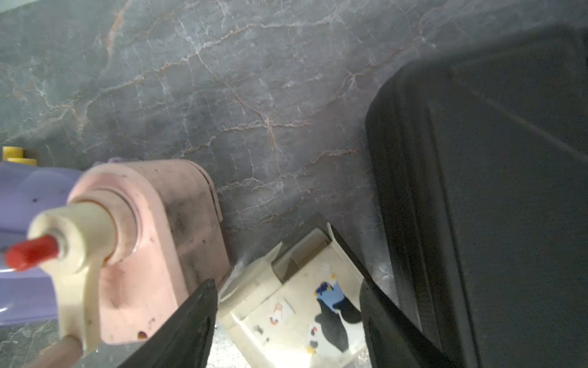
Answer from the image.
How far does the cream sharpener near (83, 236) sit from the gripper fingertips?
87 millimetres
Where do I need to move, side to side and up and down, to be pointing at the pink sharpener near (153, 239)?
66 millimetres to the left / 20 millimetres up
How far does the camera sit from the pink sharpener near (153, 239)?
98 millimetres
